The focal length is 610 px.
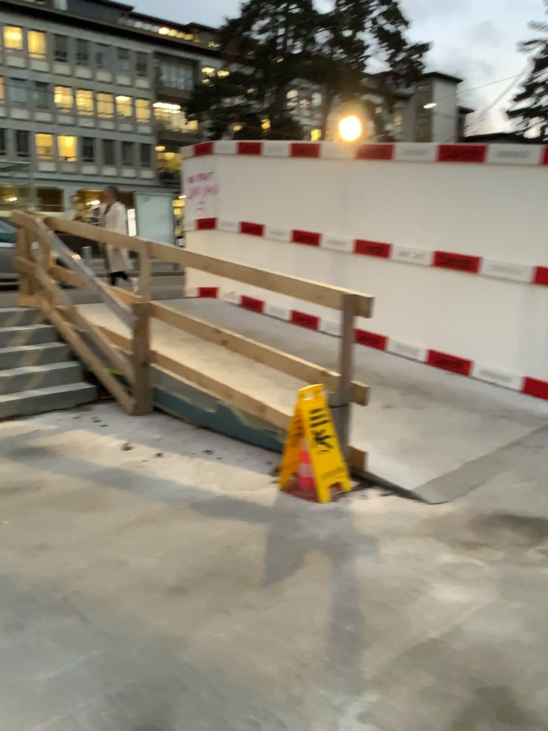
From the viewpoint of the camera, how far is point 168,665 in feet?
6.79

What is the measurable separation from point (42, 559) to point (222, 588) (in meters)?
0.89

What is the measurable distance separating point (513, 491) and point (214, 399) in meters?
2.36

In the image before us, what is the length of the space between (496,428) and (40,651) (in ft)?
11.1

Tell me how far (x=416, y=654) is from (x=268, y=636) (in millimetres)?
528

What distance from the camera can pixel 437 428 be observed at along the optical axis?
4.35 m

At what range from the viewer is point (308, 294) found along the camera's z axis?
3.78 metres

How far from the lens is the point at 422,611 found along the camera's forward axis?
236 cm

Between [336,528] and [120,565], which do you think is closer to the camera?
[120,565]

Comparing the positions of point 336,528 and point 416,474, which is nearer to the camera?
point 336,528

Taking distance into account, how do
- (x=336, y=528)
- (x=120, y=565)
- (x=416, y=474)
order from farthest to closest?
(x=416, y=474), (x=336, y=528), (x=120, y=565)

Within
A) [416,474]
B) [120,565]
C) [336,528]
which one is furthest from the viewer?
[416,474]

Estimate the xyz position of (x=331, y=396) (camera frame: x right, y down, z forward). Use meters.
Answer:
(0.35, 0.23, 3.59)

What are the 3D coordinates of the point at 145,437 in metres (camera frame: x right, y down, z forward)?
(-0.99, 0.62, 4.72)

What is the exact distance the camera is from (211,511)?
3295 millimetres

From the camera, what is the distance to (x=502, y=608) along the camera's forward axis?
7.82 feet

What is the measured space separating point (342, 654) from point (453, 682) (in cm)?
38

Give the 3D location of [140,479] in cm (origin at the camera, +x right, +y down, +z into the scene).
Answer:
(-83, 77, 380)

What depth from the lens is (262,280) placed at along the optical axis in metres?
4.12

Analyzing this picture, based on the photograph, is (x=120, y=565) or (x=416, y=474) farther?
(x=416, y=474)

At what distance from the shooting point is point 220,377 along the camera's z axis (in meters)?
4.81

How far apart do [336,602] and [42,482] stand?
2.18 meters

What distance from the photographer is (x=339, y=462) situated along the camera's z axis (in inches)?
137
